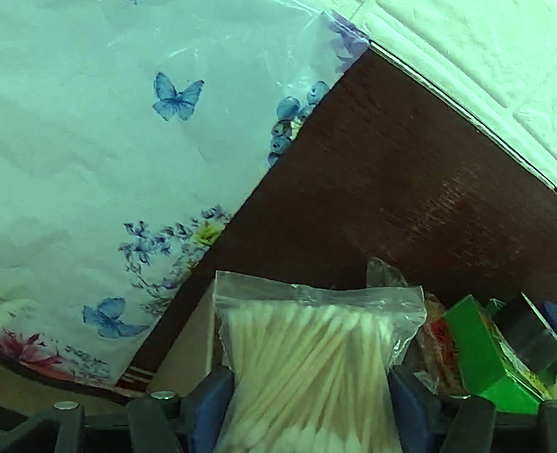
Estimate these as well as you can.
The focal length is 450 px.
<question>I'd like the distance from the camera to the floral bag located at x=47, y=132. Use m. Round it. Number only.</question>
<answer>0.16</answer>
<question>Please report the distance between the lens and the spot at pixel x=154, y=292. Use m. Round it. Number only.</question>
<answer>0.21</answer>
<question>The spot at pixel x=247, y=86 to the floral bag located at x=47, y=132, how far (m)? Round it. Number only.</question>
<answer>0.08</answer>
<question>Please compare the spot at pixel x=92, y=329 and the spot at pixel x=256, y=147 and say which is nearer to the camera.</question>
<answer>spot at pixel x=256, y=147</answer>
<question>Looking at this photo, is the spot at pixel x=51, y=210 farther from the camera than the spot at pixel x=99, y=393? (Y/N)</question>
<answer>N</answer>
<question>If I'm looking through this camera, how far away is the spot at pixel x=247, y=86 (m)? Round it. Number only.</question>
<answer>0.16</answer>
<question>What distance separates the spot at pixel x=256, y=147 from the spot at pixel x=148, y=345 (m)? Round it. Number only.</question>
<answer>0.14</answer>
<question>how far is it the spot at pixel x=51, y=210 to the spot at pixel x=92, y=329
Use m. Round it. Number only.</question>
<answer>0.08</answer>
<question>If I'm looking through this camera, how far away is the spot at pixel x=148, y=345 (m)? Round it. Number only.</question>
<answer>0.25</answer>
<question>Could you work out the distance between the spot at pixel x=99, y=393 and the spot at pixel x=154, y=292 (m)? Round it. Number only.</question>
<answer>0.09</answer>
